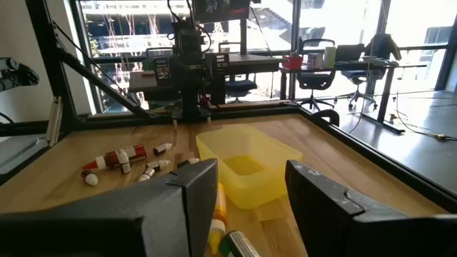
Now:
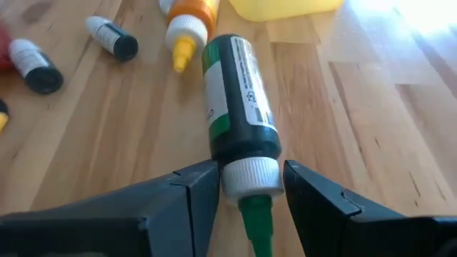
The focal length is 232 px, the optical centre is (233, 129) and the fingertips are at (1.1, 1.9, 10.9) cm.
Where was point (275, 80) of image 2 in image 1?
[268, 245]
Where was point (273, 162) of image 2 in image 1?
out of view
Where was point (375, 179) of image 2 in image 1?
out of view
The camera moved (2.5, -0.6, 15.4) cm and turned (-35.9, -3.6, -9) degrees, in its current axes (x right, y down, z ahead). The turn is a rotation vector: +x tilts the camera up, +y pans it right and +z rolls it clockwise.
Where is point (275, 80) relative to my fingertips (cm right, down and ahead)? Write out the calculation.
In image 1: (268, 245)
Lens distortion: small, but there's too little parallax to triangulate reliably
Estimated depth ≈ 17.7 cm
Right of the camera = (x − centre x) × depth ÷ focal length = (275 − 233) × 17.7 ÷ 232 = 3.2 cm
Down from the camera = (y − centre y) × depth ÷ focal length = (80 − 129) × 17.7 ÷ 232 = -3.7 cm
Offset = (right, down, depth) − fingertips = (3.2, -3.7, 17.7) − (1.1, 1.9, 10.9) = (2.1, -5.6, 6.8) cm
Between the fingers? no
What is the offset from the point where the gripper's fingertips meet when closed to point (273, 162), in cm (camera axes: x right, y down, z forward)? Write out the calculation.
In image 1: out of view, so can't triangulate
Estimated depth ≈ 10.0 cm
Right of the camera = (x − centre x) × depth ÷ focal length = (273 − 233) × 10.0 ÷ 232 = 1.7 cm
Down from the camera = (y − centre y) × depth ÷ focal length = (162 − 129) × 10.0 ÷ 232 = 1.4 cm
Offset = (right, down, depth) − fingertips = (1.7, 1.4, 10.0) − (1.1, 1.9, 10.9) = (0.6, -0.5, -0.9) cm
Between the fingers? yes
